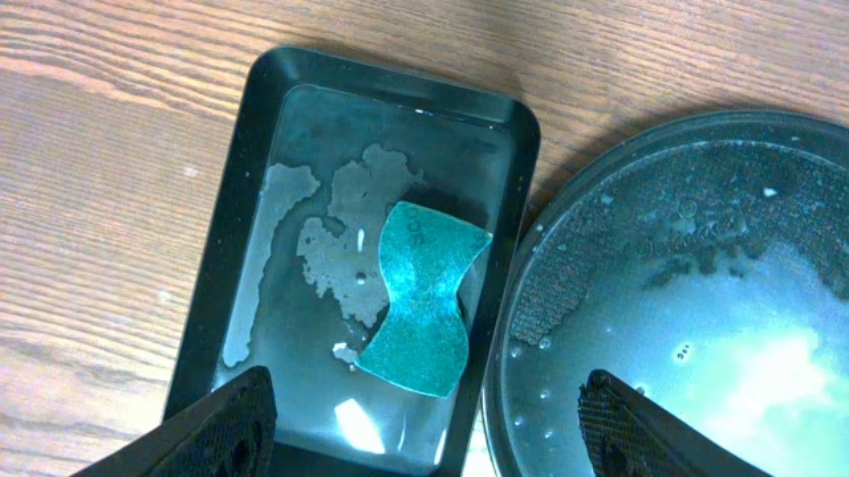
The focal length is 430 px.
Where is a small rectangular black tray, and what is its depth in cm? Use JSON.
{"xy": [226, 265], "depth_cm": 28.4}
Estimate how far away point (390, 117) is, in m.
0.306
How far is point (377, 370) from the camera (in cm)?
28.2
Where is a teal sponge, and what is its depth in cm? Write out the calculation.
Location: (422, 298)
Edge pixels: (402, 389), (443, 212)
Size in pixels = √((443 - 402)² + (389 - 212)²) = 182 px
Physical size ≈ 11.6 cm
Depth = focal length · physical size / size in pixels = 430 · 11.6 / 182 = 27.4 cm
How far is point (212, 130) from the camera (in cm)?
30.7
